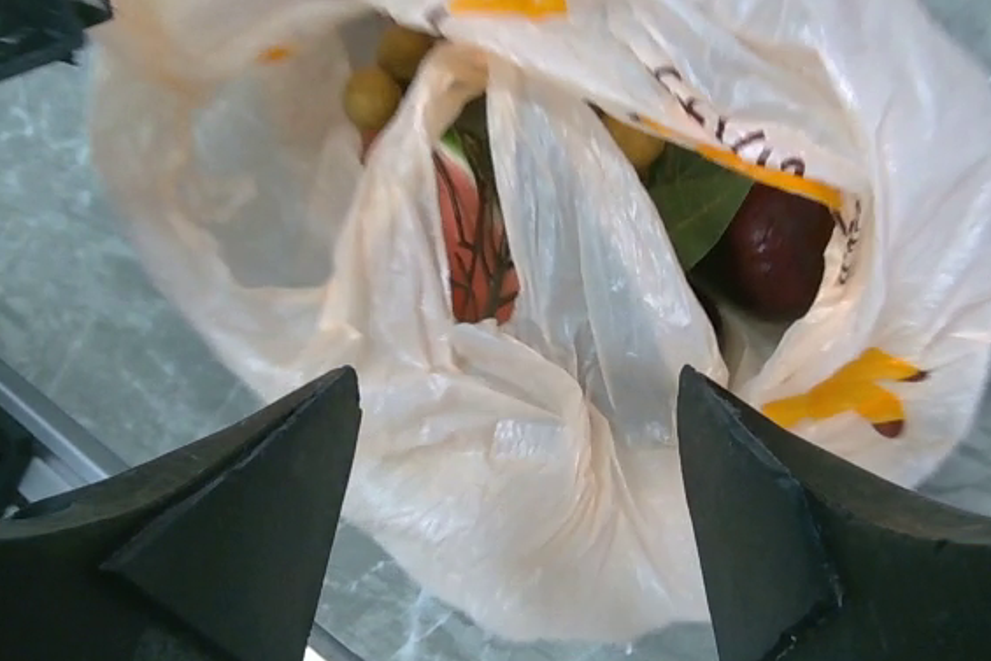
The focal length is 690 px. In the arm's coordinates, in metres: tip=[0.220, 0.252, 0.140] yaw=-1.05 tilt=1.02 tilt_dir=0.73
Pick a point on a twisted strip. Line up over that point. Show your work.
Twisted strip: at (551, 235)
Going straight down, the gripper lands at: (574, 385)
Gap right in the image: about -0.007 m
Gap up in the image: about 0.043 m
Image right, in the arm's axes = (cos(yaw), sin(yaw)) = (cos(-1.05), sin(-1.05)) = (0.498, -0.867)
Image up, in the arm's axes = (-sin(yaw), cos(yaw)) = (0.867, 0.498)
Move = gap right * image right + gap up * image up = -0.007 * (0.498, -0.867) + 0.043 * (0.867, 0.498) = (0.034, 0.027) m
Target = tip + move = (0.220, 0.252) + (0.034, 0.027) = (0.254, 0.279) m
Distance to move = sqrt(0.034^2 + 0.027^2) = 0.043 m
Lined up before moving (within 0.02 m)? 0.043 >= 0.02, so no
